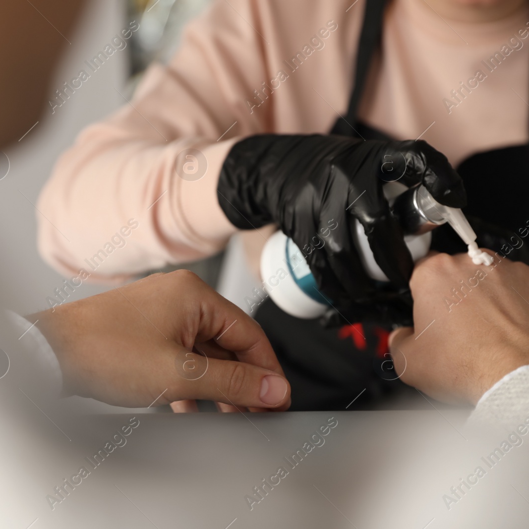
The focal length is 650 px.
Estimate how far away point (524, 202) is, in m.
0.58
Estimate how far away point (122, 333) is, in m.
0.32
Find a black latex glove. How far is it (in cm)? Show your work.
Position in the image: (337, 196)
Edges: (225, 160), (401, 234)
Apparent span = √((401 - 225)² + (234 - 160)²) = 191 px
Physical span ≈ 12.5 cm
Depth = focal length · physical span / apparent span = 650 · 12.5 / 191 = 42.5 cm
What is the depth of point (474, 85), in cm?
58.8
